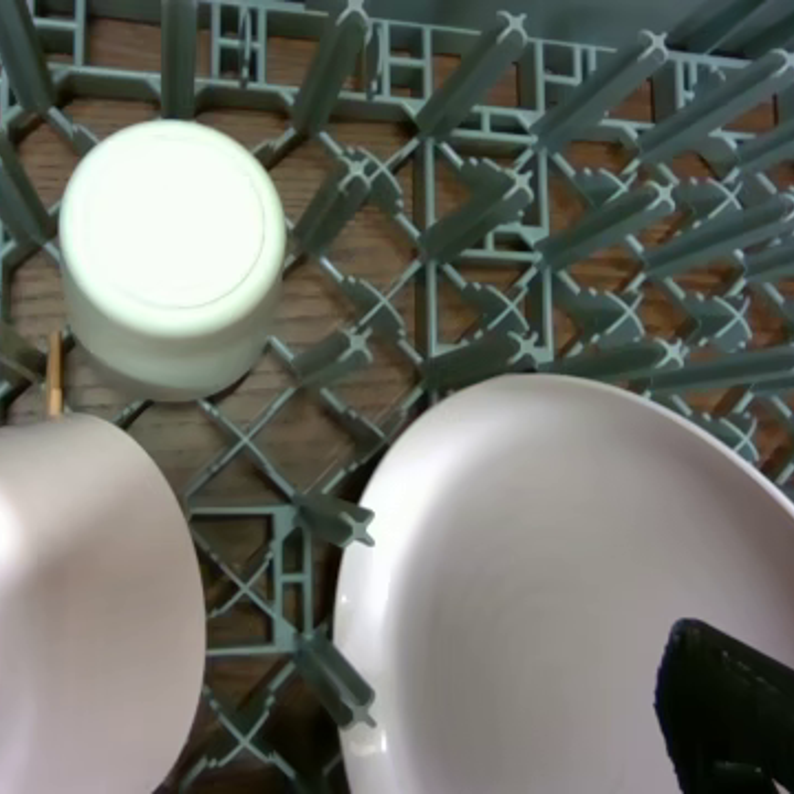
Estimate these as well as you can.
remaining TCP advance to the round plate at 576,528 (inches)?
~3.4 in.
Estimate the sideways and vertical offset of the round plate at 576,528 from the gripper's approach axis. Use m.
0.069 m right, then 0.040 m down.
